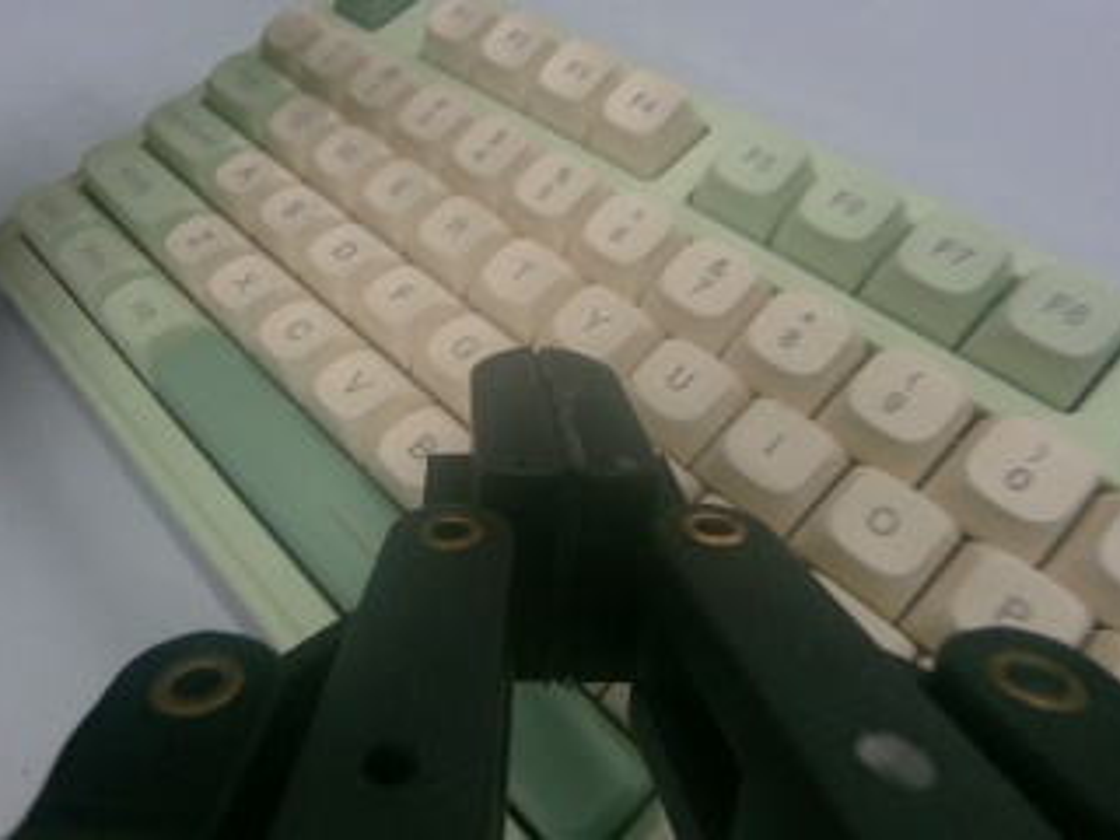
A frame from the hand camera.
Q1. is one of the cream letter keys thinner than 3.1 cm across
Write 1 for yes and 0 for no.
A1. 1

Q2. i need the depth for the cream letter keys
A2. 14.2 cm

